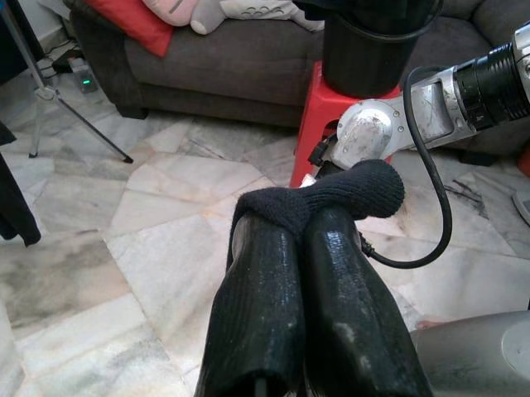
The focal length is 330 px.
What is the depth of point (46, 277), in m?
0.976
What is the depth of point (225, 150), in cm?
145.3
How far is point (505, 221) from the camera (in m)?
1.206
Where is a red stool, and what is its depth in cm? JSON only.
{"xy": [331, 107], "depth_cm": 94.6}
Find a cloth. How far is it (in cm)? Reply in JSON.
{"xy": [331, 194], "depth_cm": 8.7}
